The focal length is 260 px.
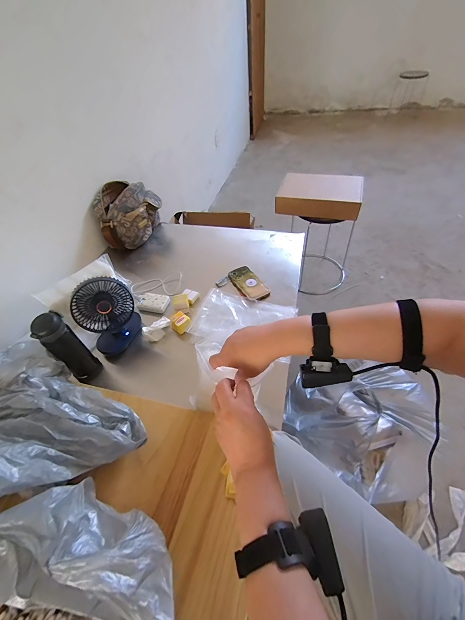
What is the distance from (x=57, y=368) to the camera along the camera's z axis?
1.938 ft

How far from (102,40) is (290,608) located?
6.541ft

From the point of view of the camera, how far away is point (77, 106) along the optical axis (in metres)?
1.32

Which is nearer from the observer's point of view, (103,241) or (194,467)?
(194,467)

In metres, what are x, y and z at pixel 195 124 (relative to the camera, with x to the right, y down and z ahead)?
(-0.246, -1.237, 1.764)

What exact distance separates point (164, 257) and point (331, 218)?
777 mm

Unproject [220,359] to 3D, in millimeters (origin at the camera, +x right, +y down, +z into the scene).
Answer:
(-21, 82, 441)

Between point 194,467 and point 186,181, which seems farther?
point 186,181

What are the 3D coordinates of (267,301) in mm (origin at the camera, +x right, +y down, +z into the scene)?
(114, -28, 865)

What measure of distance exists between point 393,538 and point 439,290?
141.8 centimetres

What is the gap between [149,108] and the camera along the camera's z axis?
152.3 cm

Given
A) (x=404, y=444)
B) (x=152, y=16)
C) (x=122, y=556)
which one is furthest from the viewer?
(x=152, y=16)

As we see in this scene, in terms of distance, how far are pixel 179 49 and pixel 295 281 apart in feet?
4.94

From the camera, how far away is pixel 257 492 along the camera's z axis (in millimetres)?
303

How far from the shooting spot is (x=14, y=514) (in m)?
0.33

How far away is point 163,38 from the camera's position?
1346 mm

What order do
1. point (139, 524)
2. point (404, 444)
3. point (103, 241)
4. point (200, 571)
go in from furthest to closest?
point (103, 241) > point (404, 444) > point (200, 571) > point (139, 524)

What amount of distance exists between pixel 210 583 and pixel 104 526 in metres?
0.21

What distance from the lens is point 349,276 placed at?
1.55m

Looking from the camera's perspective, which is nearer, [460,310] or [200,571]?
[460,310]

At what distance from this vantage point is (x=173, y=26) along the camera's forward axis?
1.34 meters

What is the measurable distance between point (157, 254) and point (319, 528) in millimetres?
1121

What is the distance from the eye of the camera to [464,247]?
1.64m
